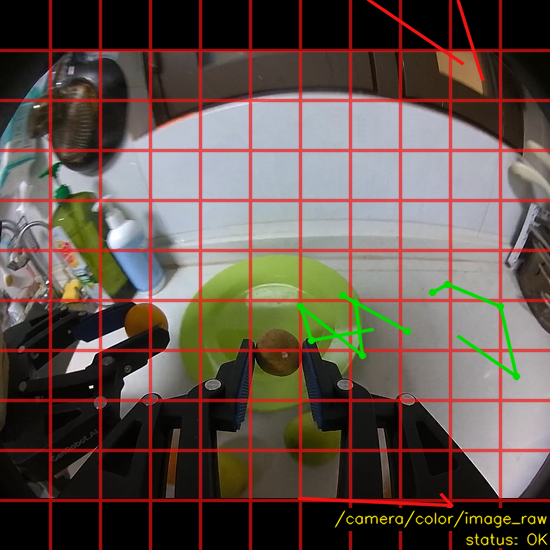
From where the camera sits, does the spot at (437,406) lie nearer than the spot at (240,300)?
yes

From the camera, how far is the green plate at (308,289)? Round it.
28cm

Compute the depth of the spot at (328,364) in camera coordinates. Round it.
9cm

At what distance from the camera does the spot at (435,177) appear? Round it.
21cm

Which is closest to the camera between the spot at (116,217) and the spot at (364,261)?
the spot at (116,217)

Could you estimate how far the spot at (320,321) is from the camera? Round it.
24cm

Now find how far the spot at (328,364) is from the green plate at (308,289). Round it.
19cm

